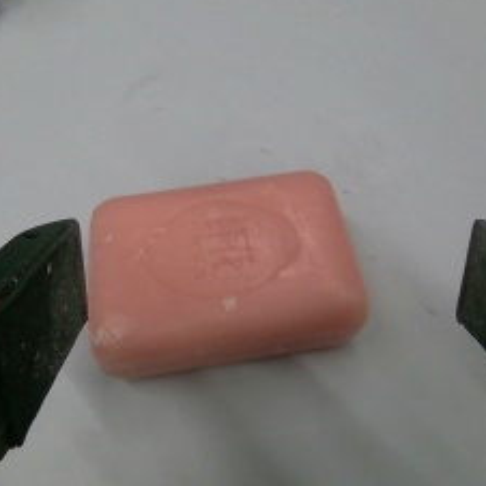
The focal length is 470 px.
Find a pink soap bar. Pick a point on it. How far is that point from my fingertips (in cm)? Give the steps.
Where the fingertips would meet: pixel (270, 254), depth ≈ 11.2 cm
Pink soap bar: pixel (226, 267), depth ≈ 12.9 cm
Ahead = object depth - fingertip depth = 12.9 - 11.2 = 1.7 cm
Right of the fingertips ≈ -1.1 cm
Down from the fingertips ≈ 0.5 cm
Total distance = sqrt(ahead^2 + right^2 + down^2) = sqrt(1.7^2 + (-1.1)^2 + 0.5^2) = 2.1 cm
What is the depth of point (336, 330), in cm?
12.9
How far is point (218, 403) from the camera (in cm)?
13.6
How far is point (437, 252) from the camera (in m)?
0.161
